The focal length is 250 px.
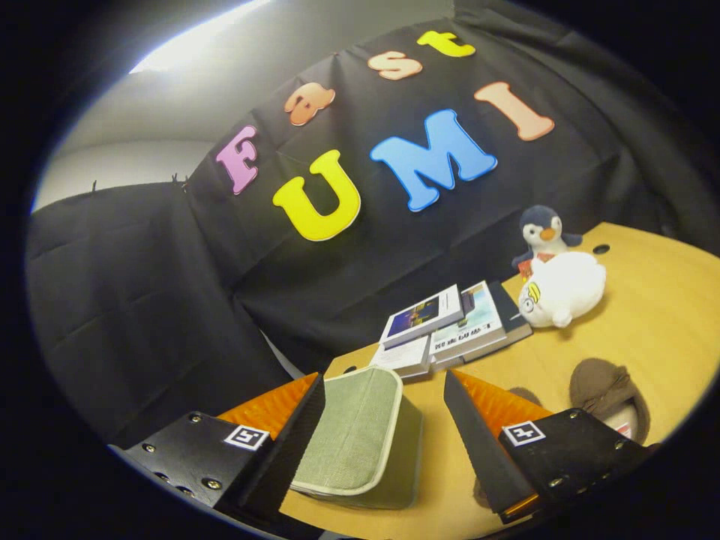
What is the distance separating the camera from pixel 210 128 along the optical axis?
1873mm

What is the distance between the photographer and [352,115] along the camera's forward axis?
0.76 metres

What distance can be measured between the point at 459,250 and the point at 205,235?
47.26 inches

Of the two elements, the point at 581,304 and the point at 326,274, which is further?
the point at 326,274

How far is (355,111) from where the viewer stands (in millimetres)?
749

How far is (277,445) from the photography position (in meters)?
0.07

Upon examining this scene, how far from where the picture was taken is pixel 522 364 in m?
0.35

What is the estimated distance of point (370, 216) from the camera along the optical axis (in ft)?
2.80

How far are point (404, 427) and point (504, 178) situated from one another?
2.734 feet

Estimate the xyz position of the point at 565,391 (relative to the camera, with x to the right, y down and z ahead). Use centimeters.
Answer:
(30.7, 21.2, 22.8)

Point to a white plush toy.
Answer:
[564,289]

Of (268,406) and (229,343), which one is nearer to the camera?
(268,406)

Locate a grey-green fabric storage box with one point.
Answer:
(355, 442)

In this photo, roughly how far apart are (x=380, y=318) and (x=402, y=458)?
26.98 inches

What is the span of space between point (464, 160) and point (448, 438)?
2.820ft

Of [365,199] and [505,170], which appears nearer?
[505,170]

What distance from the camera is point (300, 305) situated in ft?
3.41

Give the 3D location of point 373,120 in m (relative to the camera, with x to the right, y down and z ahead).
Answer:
(0.030, -0.627, 0.742)

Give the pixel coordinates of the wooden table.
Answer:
(655, 337)

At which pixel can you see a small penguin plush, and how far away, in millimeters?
[542,232], 430 millimeters

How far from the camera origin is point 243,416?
0.09 m

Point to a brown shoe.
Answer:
(607, 394)
